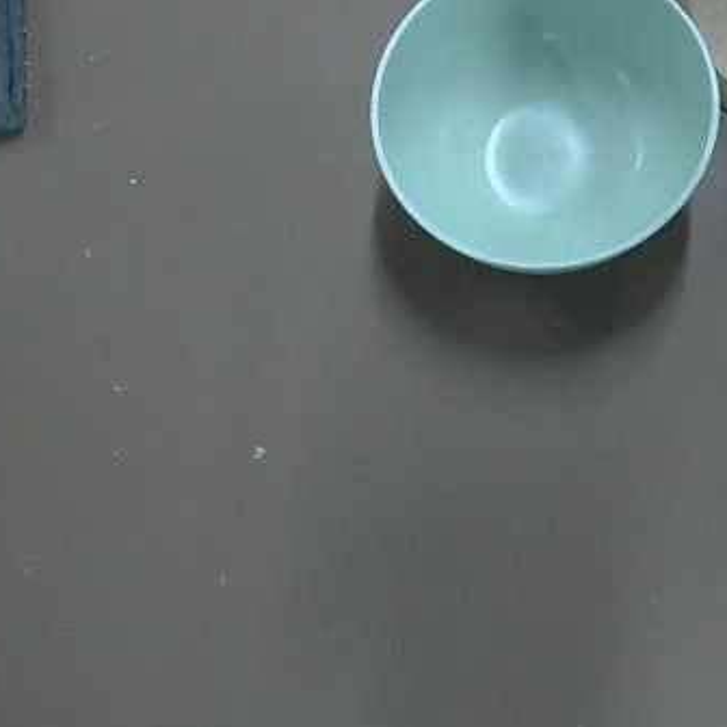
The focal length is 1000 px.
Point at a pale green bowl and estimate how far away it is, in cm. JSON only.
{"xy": [546, 89], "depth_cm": 43.0}
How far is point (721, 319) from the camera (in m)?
0.412
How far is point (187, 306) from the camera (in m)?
0.432
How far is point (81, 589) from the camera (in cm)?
40.4
